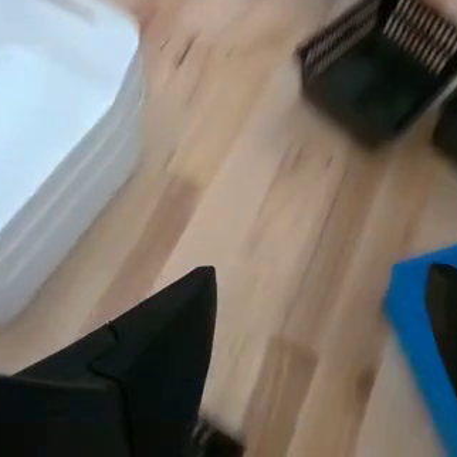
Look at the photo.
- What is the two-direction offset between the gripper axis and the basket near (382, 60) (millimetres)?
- right by 94 millimetres; up by 37 millimetres
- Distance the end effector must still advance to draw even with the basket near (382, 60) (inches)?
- 15.4 inches
